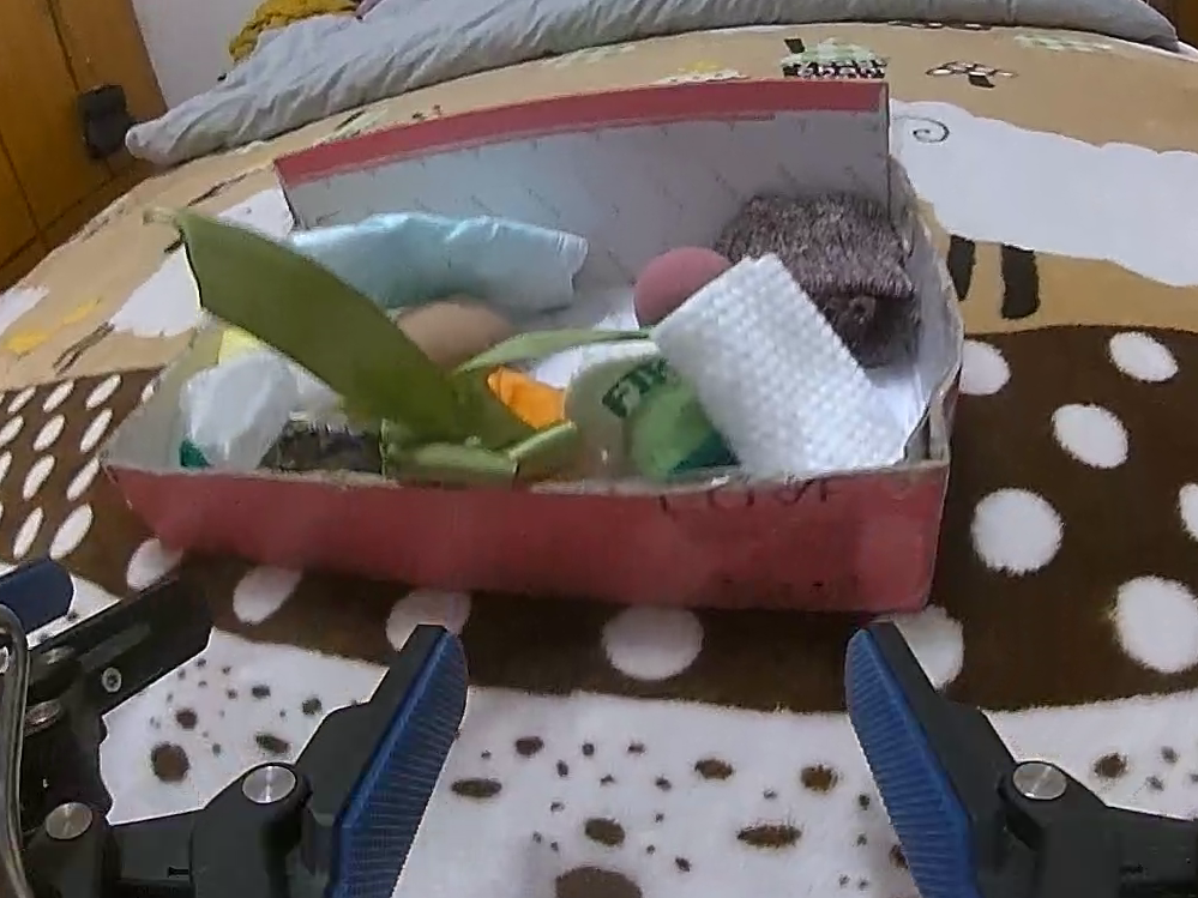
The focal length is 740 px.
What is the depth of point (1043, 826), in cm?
6.4
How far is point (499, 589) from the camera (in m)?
0.20
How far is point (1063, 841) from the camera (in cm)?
6.2
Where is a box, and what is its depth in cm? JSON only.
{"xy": [655, 168], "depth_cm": 27.9}
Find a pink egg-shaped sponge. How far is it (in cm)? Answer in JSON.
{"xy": [674, 276], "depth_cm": 23.9}
